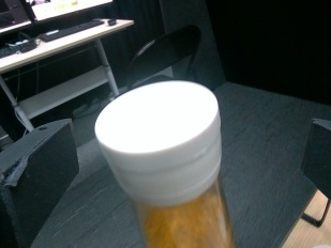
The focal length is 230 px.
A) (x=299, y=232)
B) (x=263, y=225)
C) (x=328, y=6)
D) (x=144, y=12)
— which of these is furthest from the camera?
(x=144, y=12)

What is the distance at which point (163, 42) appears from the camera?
887 mm

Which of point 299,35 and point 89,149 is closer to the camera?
point 299,35

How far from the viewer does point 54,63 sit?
1.822 m

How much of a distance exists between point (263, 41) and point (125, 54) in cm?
149.9

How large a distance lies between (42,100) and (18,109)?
6.34 inches

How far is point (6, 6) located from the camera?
164.0cm

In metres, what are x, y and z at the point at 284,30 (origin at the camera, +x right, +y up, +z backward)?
(0.453, 0.357, -0.872)

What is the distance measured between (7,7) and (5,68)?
633 mm

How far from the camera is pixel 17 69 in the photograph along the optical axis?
1.685 meters

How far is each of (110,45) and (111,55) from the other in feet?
0.306

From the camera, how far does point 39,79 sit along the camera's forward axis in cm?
178.9

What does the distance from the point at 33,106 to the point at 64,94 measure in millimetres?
227

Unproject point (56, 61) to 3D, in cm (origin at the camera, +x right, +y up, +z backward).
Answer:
(-85.0, 48.8, -182.5)

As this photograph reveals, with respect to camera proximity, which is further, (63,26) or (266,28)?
(63,26)

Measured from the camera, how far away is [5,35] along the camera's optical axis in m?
1.684

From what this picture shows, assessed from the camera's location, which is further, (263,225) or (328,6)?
(328,6)

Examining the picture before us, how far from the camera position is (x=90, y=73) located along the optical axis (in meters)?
1.916

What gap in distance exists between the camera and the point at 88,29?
5.376 feet

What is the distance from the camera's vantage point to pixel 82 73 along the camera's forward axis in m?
1.975

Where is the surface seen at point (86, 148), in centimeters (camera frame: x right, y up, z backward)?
(-53.1, -16.2, -157.2)

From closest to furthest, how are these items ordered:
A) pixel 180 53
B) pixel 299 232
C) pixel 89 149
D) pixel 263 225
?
pixel 263 225 → pixel 299 232 → pixel 180 53 → pixel 89 149

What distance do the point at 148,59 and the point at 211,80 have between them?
0.688 meters
